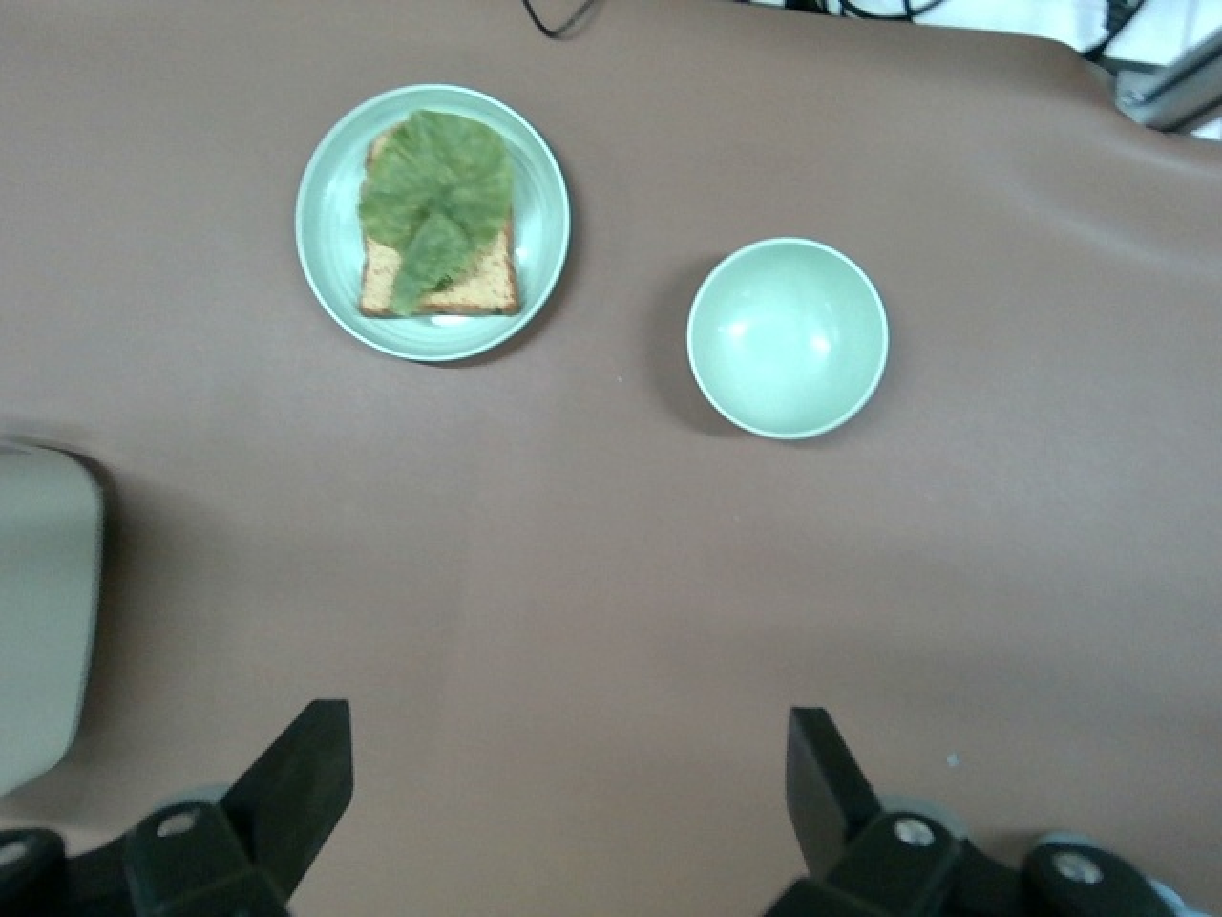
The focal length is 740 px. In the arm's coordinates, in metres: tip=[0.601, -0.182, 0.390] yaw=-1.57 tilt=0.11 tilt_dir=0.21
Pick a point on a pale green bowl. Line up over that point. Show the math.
Pale green bowl: at (787, 323)
Going straight down, the gripper lands at: (617, 559)
Error right in the picture ≈ 0.128 m
Error up in the picture ≈ 0.171 m
Picture right, in the arm's axes = (cos(yaw), sin(yaw)) = (cos(-1.57), sin(-1.57)) = (0.001, -1.000)
Picture up, in the arm's axes = (-sin(yaw), cos(yaw)) = (1.000, 0.001)
Move = error right × picture right + error up × picture up = 0.128 × (0.001, -1.000) + 0.171 × (1.000, 0.001) = (0.171, -0.128) m
Target = tip + move = (0.601, -0.182) + (0.171, -0.128) = (0.772, -0.310) m
Length of the move = √(0.171² + (-0.128)²) = 0.214 m
Lined up to begin with (within 0.02 m)? 0.214 ≥ 0.02, so no
